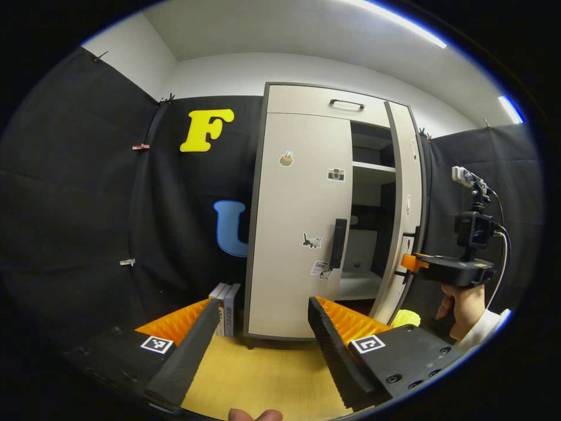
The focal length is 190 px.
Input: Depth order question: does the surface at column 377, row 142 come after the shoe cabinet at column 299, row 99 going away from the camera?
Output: Yes
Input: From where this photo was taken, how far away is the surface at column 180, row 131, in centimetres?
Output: 89.4
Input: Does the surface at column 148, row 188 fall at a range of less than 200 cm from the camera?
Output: Yes
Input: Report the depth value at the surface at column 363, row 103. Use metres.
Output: 0.493
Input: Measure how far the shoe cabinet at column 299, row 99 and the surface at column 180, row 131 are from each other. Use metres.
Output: 0.756
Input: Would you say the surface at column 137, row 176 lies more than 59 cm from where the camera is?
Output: Yes
